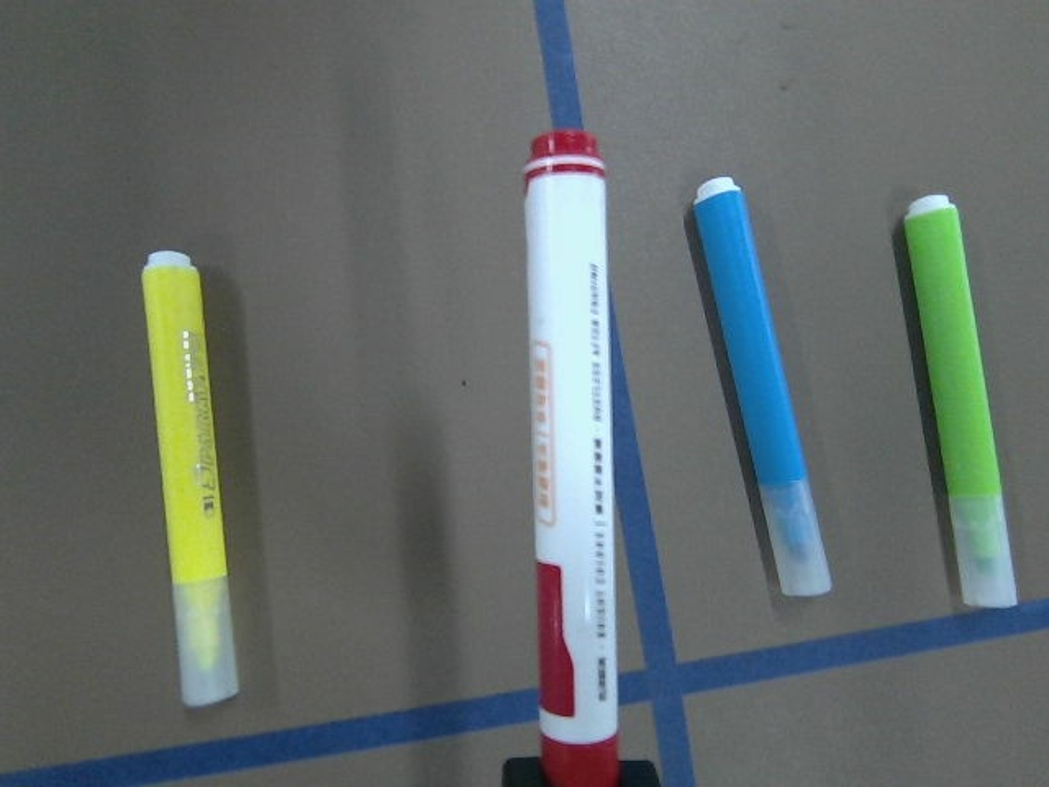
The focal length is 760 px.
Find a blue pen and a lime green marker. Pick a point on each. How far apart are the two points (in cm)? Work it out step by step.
Blue pen: pixel (718, 209), depth: about 27.0 cm
Lime green marker: pixel (930, 222), depth: about 27.3 cm
Difference in the image plane: about 7.7 cm
Depth difference = 27.3 - 27.0 = 0.3 cm
Distance = sqrt(difference in the image plane^2 + depth difference^2) = sqrt(7.7^2 + 0.3^2) = 7.7 cm
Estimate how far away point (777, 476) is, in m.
0.264
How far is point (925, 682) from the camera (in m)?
0.270
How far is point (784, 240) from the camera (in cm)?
28.4
